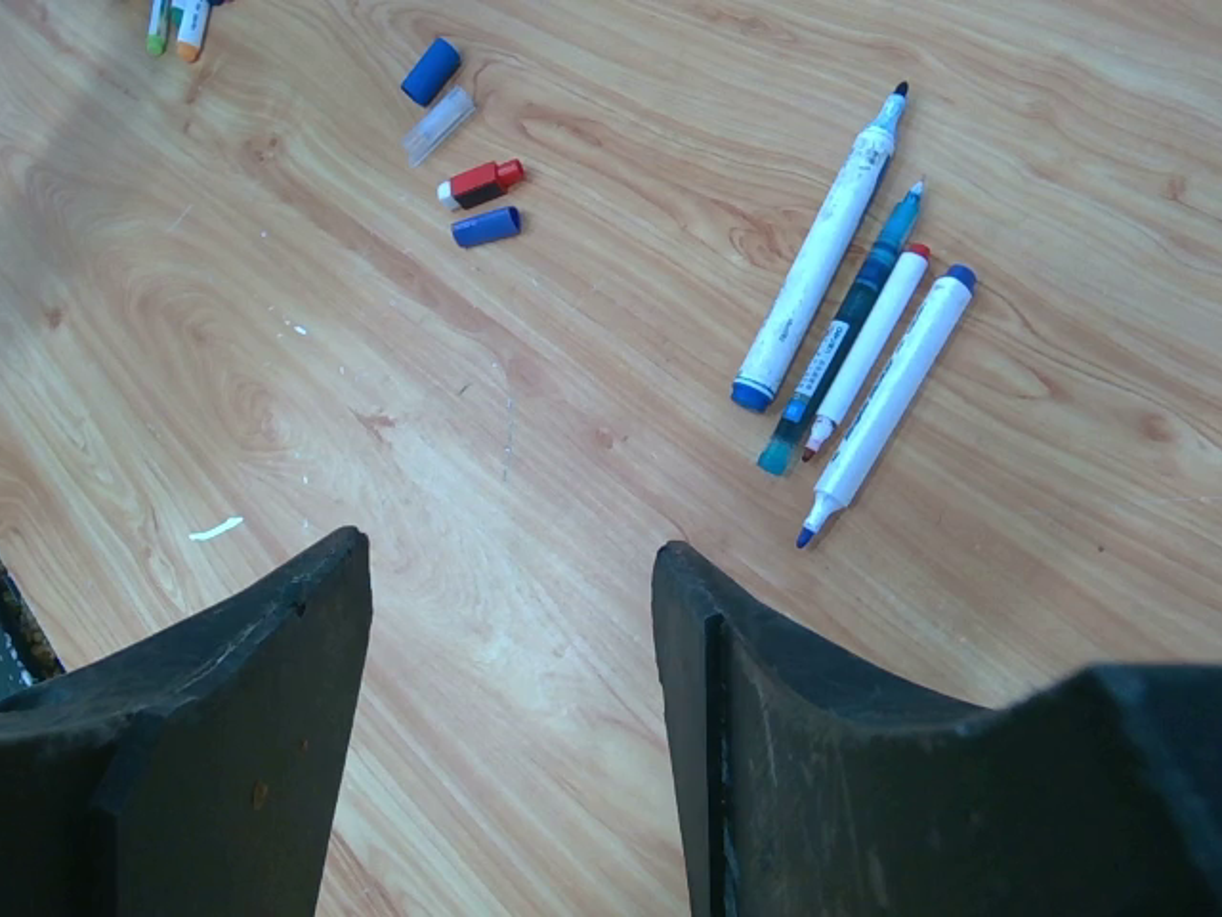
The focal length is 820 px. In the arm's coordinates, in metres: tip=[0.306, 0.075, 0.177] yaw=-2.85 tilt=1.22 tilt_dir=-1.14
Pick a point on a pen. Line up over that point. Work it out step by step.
Pen: pixel (946, 300)
Where the gripper would land: (692, 636)
Gap right in the picture ≈ 0.098 m
Gap up in the picture ≈ 0.106 m
Picture right, in the arm's axes = (cos(yaw), sin(yaw)) = (cos(-2.85), sin(-2.85)) = (-0.958, -0.287)
Picture up, in the arm's axes = (-sin(yaw), cos(yaw)) = (0.287, -0.958)
Move = gap right × picture right + gap up × picture up = 0.098 × (-0.958, -0.287) + 0.106 × (0.287, -0.958) = (-0.063, -0.130) m
New position = tip + move = (0.306, 0.075) + (-0.063, -0.130) = (0.243, -0.055) m
Distance to move = √((-0.063)² + (-0.130)²) = 0.144 m
Lined up already (within 0.02 m)? 0.144 ≥ 0.02, so no
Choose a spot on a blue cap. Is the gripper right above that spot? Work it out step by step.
Blue cap: pixel (440, 62)
Where the gripper would land: (692, 636)
Gap right in the picture ≈ -0.105 m
Gap up in the picture ≈ 0.282 m
Picture right, in the arm's axes = (cos(yaw), sin(yaw)) = (cos(-2.85), sin(-2.85)) = (-0.958, -0.287)
Picture up, in the arm's axes = (-sin(yaw), cos(yaw)) = (0.287, -0.958)
Move = gap right × picture right + gap up × picture up = -0.105 × (-0.958, -0.287) + 0.282 × (0.287, -0.958) = (0.182, -0.240) m
New position = tip + move = (0.306, 0.075) + (0.182, -0.240) = (0.488, -0.165) m
Distance to move = √(0.182² + (-0.240)²) = 0.301 m
Lined up (within 0.02 m)? 0.301 ≥ 0.02, so no
